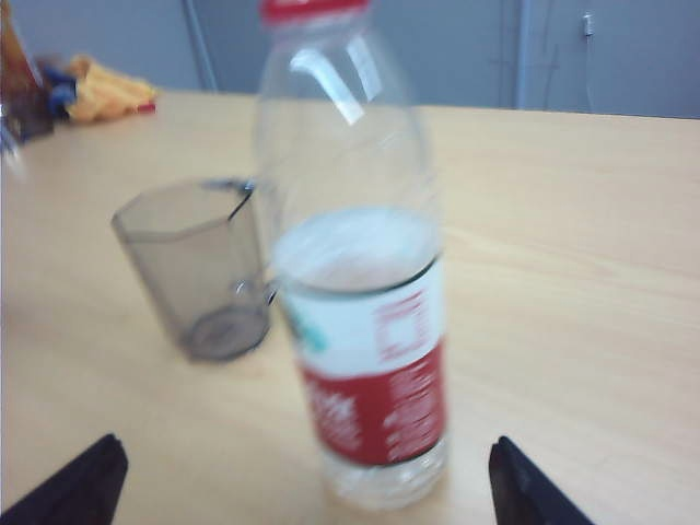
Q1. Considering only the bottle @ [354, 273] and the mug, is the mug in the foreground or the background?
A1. The background

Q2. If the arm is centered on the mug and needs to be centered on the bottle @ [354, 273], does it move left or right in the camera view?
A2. Right

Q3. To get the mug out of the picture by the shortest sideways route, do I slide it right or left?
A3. Left

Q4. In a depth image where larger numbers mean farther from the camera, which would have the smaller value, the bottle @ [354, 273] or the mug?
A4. The bottle

